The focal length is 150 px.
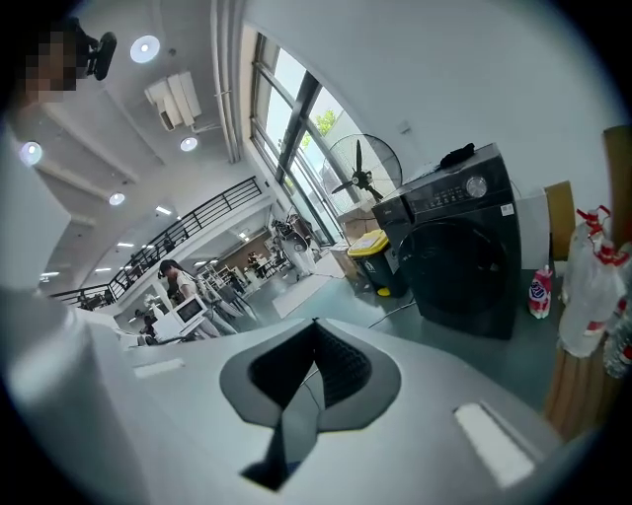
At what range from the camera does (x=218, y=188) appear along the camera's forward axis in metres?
4.716

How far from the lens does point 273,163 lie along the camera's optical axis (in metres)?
4.169

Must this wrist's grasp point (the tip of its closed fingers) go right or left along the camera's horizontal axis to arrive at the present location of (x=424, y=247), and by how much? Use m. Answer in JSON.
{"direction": "right", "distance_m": 0.501}

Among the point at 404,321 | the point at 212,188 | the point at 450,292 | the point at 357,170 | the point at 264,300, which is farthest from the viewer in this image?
the point at 212,188

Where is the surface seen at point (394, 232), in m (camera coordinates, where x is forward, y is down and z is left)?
(0.708, -0.080, -0.404)

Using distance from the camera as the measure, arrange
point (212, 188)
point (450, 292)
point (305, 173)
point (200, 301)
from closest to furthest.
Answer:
point (450, 292) < point (200, 301) < point (305, 173) < point (212, 188)

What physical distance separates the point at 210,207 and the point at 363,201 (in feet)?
17.496

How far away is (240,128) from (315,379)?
5832 mm

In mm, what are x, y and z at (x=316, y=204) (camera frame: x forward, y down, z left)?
(3566, -1059, -23)

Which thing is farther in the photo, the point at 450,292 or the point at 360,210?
the point at 360,210

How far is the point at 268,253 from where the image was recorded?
654.7 cm

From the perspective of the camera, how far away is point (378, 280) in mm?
1288

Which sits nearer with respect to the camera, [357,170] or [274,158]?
[357,170]

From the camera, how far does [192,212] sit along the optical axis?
14.181 ft

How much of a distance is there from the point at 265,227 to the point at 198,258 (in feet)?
10.993

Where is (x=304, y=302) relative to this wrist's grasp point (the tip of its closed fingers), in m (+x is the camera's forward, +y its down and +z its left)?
(2.107, 0.789, 0.161)

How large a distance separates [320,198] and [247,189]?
138.57 inches

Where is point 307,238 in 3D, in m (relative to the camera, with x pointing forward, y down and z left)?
(4.389, -0.285, 0.235)

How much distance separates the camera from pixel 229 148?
4293 millimetres

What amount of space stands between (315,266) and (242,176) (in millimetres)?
4623

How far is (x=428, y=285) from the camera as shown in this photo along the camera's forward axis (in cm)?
68.3

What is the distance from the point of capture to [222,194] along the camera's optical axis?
478.8 cm

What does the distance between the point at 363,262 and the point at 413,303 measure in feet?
1.776

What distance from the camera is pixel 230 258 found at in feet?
20.125

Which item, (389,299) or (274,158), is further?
(274,158)

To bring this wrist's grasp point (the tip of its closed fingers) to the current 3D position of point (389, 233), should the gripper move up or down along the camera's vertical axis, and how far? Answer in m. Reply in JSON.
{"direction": "up", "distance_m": 0.130}

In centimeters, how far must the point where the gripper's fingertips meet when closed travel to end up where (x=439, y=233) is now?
64.6
